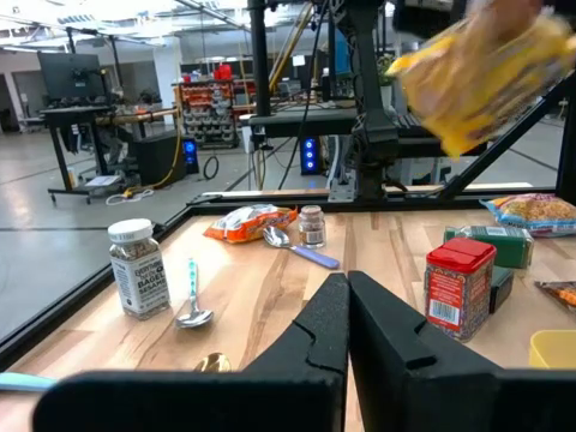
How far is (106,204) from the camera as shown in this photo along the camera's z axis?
4.100 m

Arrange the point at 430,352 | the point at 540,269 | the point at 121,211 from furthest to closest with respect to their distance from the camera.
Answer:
the point at 121,211
the point at 540,269
the point at 430,352

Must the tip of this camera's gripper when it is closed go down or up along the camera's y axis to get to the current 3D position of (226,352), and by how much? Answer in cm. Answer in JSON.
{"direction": "down", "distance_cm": 11.4}

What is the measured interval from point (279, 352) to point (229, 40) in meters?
5.335

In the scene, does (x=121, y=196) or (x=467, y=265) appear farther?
(x=121, y=196)

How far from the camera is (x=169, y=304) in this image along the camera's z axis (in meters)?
0.481

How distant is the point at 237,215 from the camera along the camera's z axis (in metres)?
0.675

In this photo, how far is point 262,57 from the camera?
120.4cm

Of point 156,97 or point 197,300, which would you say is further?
point 156,97

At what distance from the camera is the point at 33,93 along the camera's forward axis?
540.8cm

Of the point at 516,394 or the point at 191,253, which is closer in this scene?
the point at 516,394

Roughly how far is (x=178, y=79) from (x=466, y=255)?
17.069 feet

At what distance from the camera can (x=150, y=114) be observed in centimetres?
466.8

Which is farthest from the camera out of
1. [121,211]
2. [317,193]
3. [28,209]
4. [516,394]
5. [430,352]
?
[28,209]

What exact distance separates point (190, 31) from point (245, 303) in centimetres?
510.5

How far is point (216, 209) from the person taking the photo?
811mm

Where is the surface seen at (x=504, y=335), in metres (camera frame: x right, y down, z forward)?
(0.211, 0.116, 0.364)

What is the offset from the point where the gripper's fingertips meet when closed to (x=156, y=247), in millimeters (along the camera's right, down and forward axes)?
(-167, 16, 346)

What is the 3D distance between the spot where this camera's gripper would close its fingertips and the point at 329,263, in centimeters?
43.8

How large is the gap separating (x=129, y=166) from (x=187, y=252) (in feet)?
14.555

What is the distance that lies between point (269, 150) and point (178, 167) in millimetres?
3662

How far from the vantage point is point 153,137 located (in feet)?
14.921

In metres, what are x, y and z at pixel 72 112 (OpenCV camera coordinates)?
(-2.125, -1.025, 3.943)

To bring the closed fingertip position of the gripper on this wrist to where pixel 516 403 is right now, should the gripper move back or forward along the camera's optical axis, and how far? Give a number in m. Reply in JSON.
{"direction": "back", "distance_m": 0.074}

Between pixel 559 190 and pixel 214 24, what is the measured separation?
4910mm

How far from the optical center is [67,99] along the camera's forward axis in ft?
13.082

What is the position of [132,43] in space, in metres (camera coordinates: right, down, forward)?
(-1.926, -2.138, 4.925)
